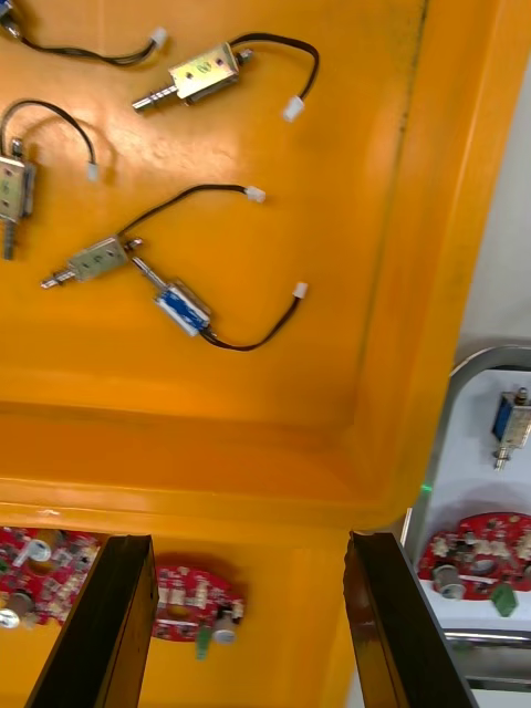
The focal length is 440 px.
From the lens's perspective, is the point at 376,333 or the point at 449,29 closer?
the point at 449,29

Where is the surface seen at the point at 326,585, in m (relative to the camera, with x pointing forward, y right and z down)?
(0.263, 0.044, 0.148)

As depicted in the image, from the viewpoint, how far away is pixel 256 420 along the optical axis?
0.27m

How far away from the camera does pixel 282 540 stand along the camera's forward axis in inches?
8.63

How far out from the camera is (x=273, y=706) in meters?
0.35

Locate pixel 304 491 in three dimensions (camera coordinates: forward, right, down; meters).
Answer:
(0.217, 0.025, 0.074)

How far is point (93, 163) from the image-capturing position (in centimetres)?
20.7

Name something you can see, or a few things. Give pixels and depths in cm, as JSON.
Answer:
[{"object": "bins", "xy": [331, 221], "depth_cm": 23.2}]

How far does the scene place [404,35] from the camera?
20.4 centimetres

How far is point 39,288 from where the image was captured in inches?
9.57

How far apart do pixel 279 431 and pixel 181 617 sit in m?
0.17

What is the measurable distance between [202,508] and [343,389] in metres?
0.11

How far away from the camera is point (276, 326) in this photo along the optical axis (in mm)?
250

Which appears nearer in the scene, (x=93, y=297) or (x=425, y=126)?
(x=425, y=126)

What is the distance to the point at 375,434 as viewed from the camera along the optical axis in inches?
9.03

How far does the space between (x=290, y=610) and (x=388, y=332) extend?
228 millimetres

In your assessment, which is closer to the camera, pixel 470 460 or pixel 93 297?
pixel 93 297

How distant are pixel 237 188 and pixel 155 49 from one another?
0.07m
